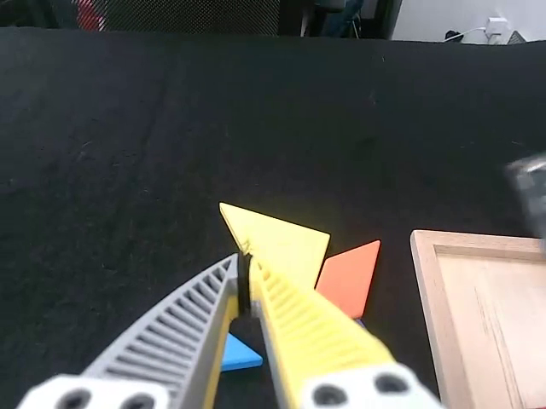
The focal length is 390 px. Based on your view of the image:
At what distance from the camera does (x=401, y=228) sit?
23.2 cm

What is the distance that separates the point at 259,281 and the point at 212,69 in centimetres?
27.0

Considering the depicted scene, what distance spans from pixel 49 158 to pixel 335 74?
237 mm

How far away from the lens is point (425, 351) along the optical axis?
0.18 metres

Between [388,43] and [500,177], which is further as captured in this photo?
[388,43]

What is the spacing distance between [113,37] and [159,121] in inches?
5.76

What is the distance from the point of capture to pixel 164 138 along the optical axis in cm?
28.0

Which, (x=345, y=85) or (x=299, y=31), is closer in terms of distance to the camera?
(x=345, y=85)

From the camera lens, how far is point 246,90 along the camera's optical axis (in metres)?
0.32

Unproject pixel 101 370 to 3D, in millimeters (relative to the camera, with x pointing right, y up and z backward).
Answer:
(-33, -35, -80)

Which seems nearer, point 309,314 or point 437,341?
point 309,314

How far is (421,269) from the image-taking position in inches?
8.18

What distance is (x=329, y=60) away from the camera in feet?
1.17

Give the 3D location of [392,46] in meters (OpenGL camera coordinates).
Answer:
(0.126, 0.150, -0.380)

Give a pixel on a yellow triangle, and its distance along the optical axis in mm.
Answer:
(281, 240), 220 mm

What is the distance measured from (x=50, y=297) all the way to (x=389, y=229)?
7.41 inches

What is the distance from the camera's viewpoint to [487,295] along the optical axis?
7.96 inches

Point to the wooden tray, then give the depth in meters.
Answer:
[426,289], 0.199 meters

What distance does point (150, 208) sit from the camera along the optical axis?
237 millimetres
